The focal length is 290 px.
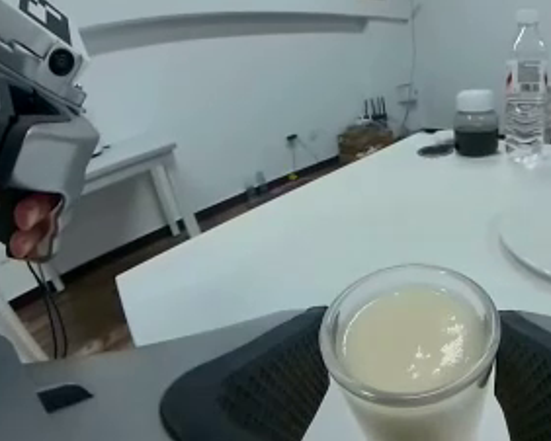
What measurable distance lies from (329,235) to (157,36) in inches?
85.92

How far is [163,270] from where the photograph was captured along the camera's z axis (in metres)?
0.350

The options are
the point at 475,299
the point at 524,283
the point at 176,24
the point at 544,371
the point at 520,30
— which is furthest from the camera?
the point at 176,24

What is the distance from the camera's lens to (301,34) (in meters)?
2.291

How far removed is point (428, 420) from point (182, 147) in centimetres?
235.8

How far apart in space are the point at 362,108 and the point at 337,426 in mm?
3095

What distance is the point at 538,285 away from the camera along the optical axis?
0.152 meters

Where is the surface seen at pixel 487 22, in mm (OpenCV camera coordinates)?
(1905, -1952, 1933)

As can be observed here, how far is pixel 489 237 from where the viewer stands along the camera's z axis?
0.721ft

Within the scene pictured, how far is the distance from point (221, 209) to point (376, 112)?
1855 millimetres

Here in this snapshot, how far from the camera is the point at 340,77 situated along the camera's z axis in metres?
2.600

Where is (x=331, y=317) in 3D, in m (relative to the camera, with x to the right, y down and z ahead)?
(0.017, 0.032, 0.097)

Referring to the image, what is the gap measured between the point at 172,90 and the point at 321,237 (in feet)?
6.943

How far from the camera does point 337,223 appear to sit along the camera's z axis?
33.7 centimetres

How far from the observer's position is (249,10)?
1997 millimetres

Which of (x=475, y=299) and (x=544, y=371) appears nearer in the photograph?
(x=544, y=371)

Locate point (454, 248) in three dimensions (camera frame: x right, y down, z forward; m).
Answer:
(0.150, 0.030, 0.226)

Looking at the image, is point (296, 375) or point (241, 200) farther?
point (241, 200)

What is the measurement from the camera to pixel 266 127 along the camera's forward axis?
2.475 meters

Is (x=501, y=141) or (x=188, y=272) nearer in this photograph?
(x=188, y=272)

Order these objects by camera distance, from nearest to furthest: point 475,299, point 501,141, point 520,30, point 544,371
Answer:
1. point 544,371
2. point 475,299
3. point 520,30
4. point 501,141

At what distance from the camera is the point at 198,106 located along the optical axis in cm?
218.2

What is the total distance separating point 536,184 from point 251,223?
370 millimetres
